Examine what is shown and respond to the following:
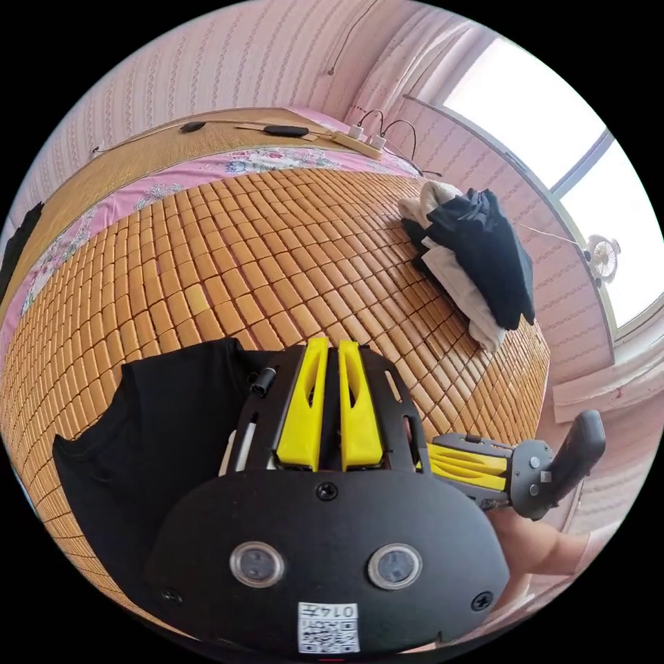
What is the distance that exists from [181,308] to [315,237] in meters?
0.210

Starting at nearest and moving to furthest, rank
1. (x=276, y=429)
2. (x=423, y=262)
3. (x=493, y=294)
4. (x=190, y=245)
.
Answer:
1. (x=276, y=429)
2. (x=190, y=245)
3. (x=493, y=294)
4. (x=423, y=262)

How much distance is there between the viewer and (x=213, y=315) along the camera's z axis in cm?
19.1

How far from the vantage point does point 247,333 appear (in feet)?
0.650

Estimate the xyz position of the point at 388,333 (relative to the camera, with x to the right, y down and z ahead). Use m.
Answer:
(0.074, -0.010, 0.259)

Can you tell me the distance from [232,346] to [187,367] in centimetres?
5.3

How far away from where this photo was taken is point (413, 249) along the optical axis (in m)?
0.343

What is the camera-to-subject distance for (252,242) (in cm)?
23.6

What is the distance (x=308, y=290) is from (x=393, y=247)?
0.644 feet

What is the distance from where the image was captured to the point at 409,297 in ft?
0.967

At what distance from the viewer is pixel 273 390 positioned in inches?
3.24

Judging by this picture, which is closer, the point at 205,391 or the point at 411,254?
the point at 205,391

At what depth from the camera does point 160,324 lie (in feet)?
0.542

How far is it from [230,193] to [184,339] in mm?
270

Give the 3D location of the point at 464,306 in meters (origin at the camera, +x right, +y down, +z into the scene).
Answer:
(0.226, -0.059, 0.290)

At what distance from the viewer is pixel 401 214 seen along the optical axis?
33.9 centimetres

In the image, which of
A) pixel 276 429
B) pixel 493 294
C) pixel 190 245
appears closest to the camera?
pixel 276 429

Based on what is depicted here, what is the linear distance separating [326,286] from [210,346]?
0.159 m

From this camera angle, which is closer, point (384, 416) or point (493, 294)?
point (384, 416)

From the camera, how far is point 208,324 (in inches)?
7.33

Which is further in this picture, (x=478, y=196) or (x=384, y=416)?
(x=478, y=196)

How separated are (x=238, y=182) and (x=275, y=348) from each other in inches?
13.07

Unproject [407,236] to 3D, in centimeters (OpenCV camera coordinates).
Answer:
(15.2, -21.4, 35.2)
